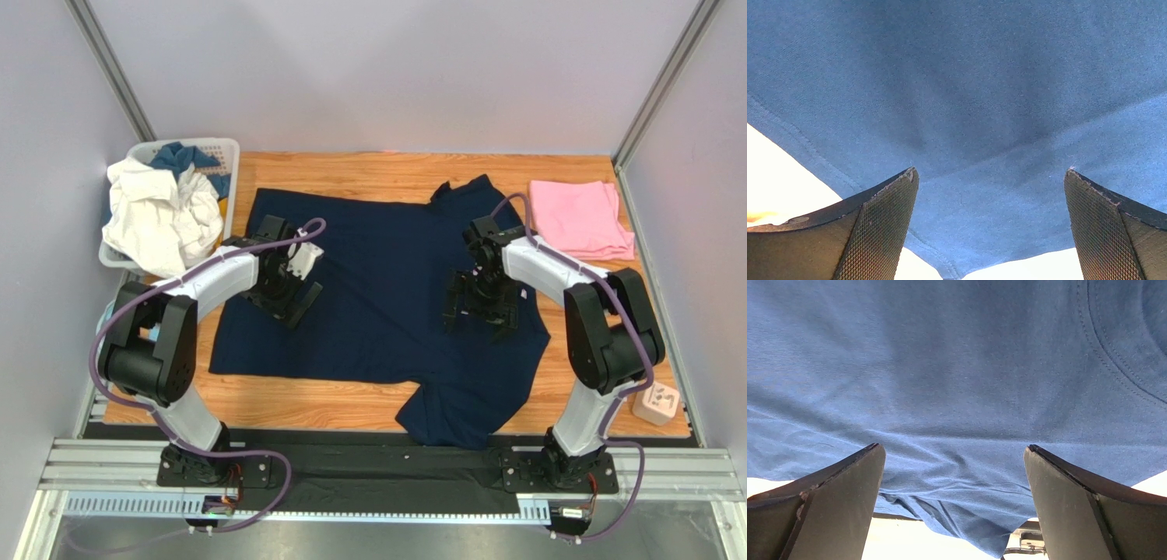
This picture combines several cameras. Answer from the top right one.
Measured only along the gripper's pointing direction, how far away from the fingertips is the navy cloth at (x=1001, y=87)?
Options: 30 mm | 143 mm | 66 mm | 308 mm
30 mm
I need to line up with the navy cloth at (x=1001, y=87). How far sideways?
6 mm to the right.
